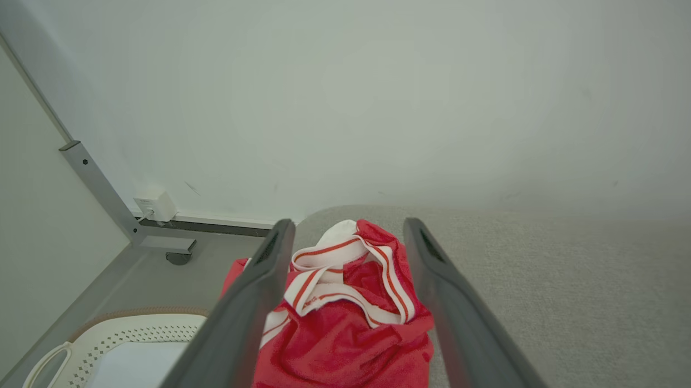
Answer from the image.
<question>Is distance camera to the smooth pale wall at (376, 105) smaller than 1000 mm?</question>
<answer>Yep.</answer>
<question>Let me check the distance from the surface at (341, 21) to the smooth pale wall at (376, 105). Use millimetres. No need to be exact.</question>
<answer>158</answer>
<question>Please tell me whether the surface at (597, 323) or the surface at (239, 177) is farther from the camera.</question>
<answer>surface at (239, 177)</answer>
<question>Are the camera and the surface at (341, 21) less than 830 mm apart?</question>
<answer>Yep.</answer>
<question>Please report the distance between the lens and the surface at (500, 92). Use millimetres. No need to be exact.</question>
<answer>457</answer>
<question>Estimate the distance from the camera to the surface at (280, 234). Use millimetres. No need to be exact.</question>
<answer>94</answer>
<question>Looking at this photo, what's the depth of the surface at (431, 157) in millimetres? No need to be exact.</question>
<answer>572</answer>
